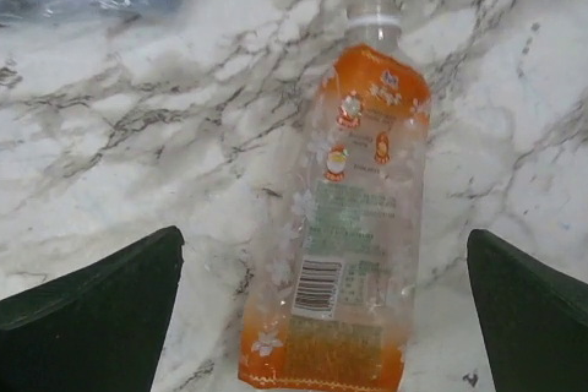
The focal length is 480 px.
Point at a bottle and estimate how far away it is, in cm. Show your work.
Position in the image: (330, 303)
Endpoints: (289, 200), (419, 224)
Apparent size = √((419 − 289)² + (224 − 200)²) = 132 px
Actual size ≈ 7.1 cm
Distance from the camera = focal length × actual size / apparent size = 480 × 7.1 / 132 = 25.8 cm
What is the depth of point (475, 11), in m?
0.31
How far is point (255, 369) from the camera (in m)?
0.23
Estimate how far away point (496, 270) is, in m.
0.12
